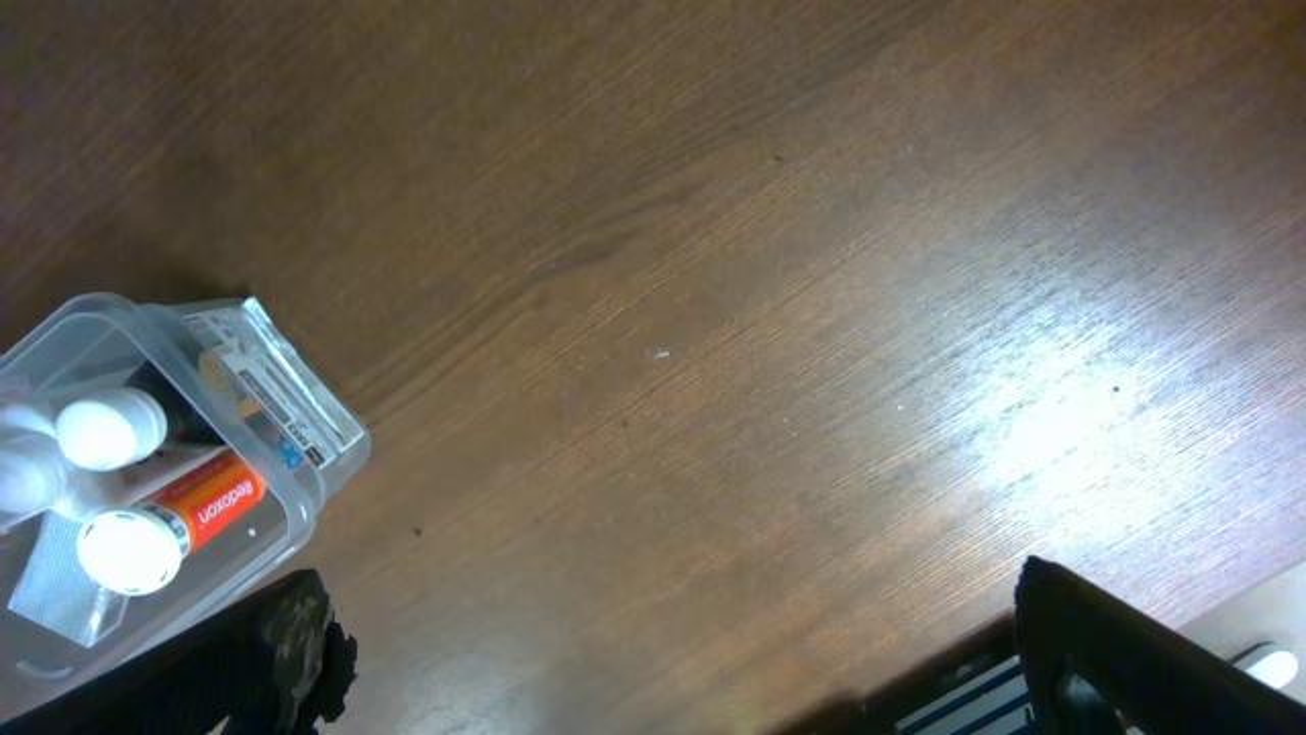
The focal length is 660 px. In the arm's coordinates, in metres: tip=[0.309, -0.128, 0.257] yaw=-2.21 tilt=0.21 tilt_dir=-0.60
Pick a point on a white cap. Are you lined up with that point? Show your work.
White cap: at (111, 427)
Spot straight below the gripper: (655, 322)
Error right in the image ≈ -0.209 m
Error up in the image ≈ -0.024 m
Image right, in the arm's axes = (cos(yaw), sin(yaw)) = (cos(-2.21), sin(-2.21)) = (-0.597, -0.803)
Image up, in the arm's axes = (-sin(yaw), cos(yaw)) = (0.803, -0.597)
Move = error right * image right + error up * image up = -0.209 * (-0.597, -0.803) + (-0.024) * (0.803, -0.597) = (0.106, 0.182) m
Target = tip + move = (0.309, -0.128) + (0.106, 0.182) = (0.415, 0.054) m
Distance to move = sqrt(0.106^2 + 0.182^2) = 0.211 m
Lined up (within 0.02 m)? 0.211 >= 0.02, so no
